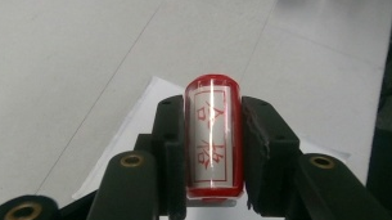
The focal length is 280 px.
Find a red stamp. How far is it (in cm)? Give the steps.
Position in the image: (213, 142)
Edges: (212, 75), (214, 198)
Apparent size = √((214 - 212)² + (198 - 75)²) = 123 px
Actual size ≈ 4.7 cm
Depth = focal length × actual size / apparent size = 280 × 4.7 / 123 = 10.7 cm
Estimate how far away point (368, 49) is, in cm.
24.4
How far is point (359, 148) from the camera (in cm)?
20.4
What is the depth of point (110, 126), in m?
0.198
